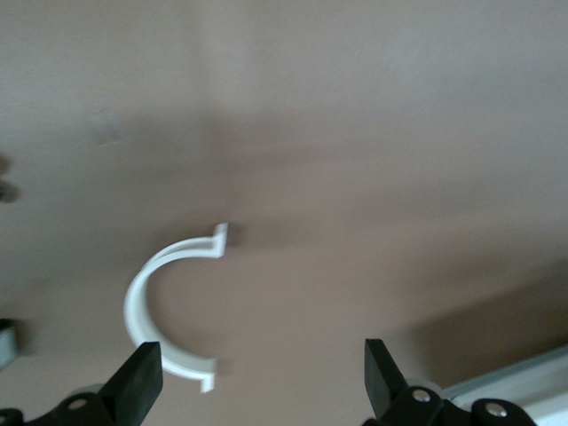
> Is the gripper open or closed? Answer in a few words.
The gripper is open
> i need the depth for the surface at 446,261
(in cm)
37
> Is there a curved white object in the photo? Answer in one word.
Yes
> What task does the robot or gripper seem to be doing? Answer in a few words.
Perhaps picking up the C-shaped piece
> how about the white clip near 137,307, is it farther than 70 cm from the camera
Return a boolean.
False
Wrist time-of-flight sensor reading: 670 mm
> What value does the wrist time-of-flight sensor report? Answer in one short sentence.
The wrist time-of-flight sensor reports 670 mm.
